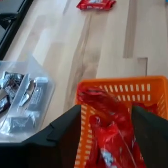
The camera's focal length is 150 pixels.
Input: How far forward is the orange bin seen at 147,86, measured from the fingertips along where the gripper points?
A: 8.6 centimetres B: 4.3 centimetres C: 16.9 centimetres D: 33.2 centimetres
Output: A: 8.6 centimetres
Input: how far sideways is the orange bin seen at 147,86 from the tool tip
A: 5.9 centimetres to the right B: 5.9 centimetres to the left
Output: A: 5.9 centimetres to the right
